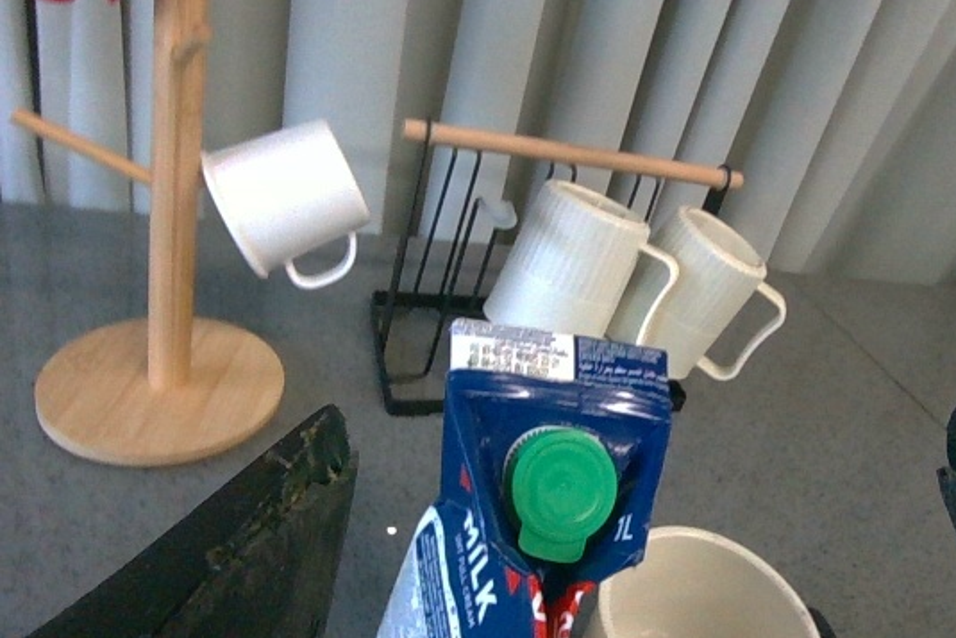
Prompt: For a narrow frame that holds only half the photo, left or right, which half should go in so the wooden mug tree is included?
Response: left

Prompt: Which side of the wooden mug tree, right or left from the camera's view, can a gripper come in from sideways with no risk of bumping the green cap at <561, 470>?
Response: left

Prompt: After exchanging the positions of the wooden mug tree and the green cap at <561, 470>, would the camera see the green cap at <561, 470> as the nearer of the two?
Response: no

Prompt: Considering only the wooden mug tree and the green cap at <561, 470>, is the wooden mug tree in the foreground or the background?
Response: the background

